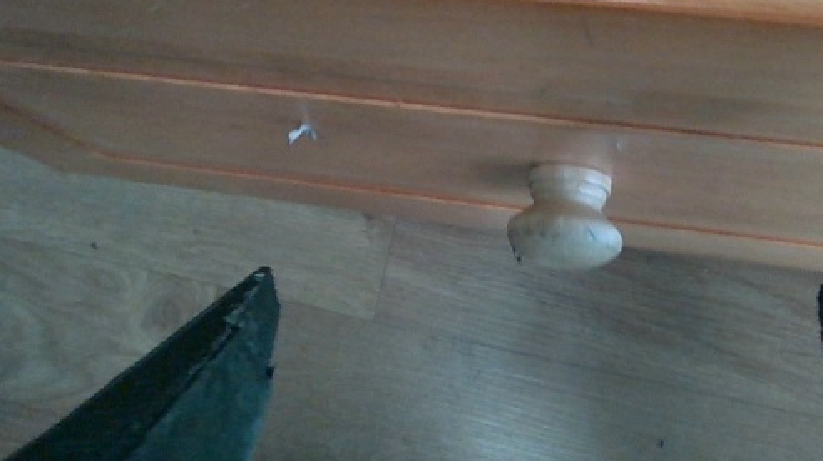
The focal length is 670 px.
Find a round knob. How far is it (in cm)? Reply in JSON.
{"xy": [566, 219], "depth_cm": 13.5}
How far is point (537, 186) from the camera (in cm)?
14.6
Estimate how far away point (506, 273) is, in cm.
47.3
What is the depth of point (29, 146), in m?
0.208
